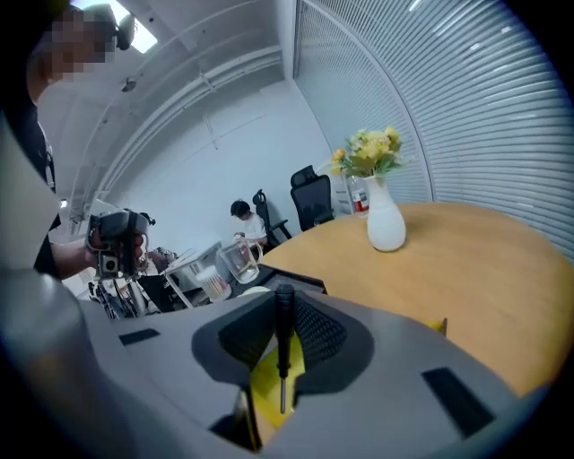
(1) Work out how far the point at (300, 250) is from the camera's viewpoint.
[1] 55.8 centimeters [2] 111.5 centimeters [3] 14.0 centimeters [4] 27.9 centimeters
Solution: [1]
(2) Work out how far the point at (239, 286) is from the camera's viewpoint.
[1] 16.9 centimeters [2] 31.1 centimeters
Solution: [2]
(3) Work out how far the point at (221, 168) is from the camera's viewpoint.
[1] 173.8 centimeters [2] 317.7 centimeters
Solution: [1]
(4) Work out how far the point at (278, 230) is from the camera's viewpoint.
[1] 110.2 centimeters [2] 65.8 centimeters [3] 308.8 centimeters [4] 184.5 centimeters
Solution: [4]
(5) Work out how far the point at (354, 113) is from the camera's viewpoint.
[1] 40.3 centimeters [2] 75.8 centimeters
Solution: [2]
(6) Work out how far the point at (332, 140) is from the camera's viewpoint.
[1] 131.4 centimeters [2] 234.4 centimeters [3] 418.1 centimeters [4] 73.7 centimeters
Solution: [1]
